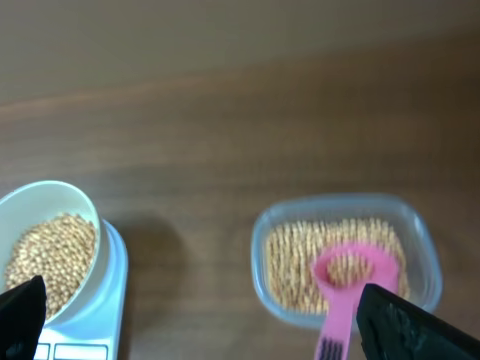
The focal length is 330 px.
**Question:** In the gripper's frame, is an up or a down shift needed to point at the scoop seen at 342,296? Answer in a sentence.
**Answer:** In the end effector's frame, pointing straight at the scoop seen at 342,296 requires the gripper to move down.

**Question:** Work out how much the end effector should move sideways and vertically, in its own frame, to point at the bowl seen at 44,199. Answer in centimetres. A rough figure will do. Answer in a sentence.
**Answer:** The alignment correction needed for the bowl seen at 44,199 in the gripper's own frame is 20 cm left and 12 cm down.

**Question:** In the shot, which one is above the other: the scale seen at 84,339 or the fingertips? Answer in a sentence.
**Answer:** The fingertips appear above the scale seen at 84,339 in the shot.

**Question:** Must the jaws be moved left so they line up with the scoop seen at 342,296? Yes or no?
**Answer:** No

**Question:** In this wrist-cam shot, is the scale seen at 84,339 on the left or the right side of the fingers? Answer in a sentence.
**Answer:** For alignment with the scale seen at 84,339, the direction of travel is left.

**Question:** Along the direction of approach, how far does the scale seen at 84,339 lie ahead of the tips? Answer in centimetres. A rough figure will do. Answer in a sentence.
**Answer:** The fingertips would draw level with the scale seen at 84,339 after a forward move of 18 cm.

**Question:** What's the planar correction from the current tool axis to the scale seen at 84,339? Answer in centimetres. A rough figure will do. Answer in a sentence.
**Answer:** The alignment correction needed for the scale seen at 84,339 in the end effector's frame is 14 cm left and 25 cm down.

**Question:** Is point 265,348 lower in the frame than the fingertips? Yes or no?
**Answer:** Yes.

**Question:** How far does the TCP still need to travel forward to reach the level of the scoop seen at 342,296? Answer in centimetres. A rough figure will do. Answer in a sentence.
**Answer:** The approach-axis offset between the TCP and the scoop seen at 342,296 is 15 cm.

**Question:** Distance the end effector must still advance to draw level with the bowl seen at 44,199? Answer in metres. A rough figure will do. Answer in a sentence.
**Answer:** The remaining forward travel before the fingers are even with the bowl seen at 44,199 is 0.28 m.

